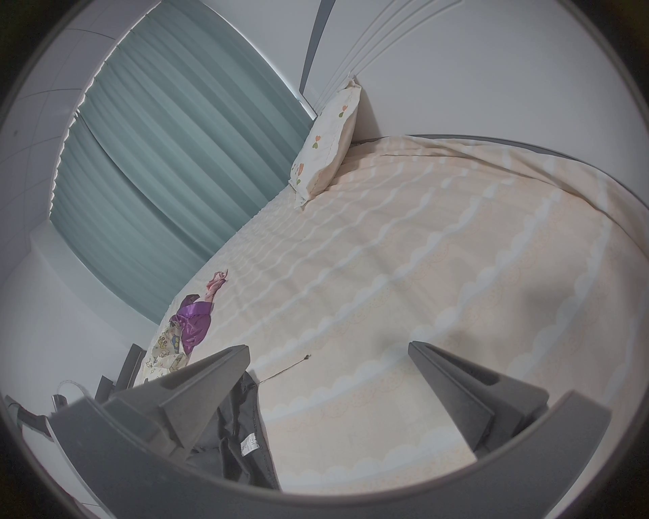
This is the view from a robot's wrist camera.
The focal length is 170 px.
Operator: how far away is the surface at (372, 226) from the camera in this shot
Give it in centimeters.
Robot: 28.3cm
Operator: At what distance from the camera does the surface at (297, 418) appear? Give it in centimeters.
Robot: 14.3cm
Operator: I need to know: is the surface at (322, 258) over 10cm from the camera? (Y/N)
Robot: Y
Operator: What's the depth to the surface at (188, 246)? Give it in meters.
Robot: 1.475m
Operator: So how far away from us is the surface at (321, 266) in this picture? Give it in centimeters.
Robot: 29.4cm
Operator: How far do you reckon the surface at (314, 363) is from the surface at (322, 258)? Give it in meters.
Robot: 0.173m
